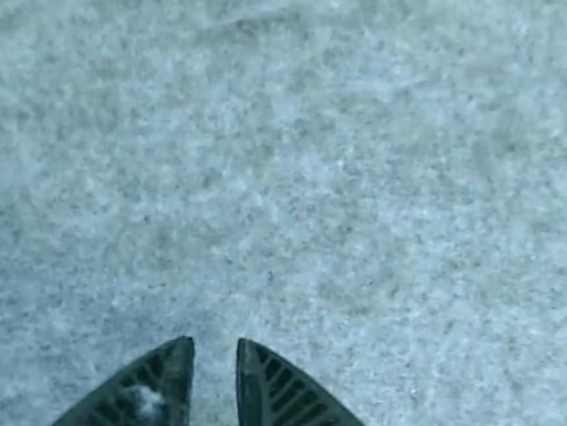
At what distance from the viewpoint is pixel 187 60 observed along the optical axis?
16.8 cm

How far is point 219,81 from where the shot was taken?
16.9cm

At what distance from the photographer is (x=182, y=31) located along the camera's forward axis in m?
0.17

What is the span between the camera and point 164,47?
16.7 centimetres
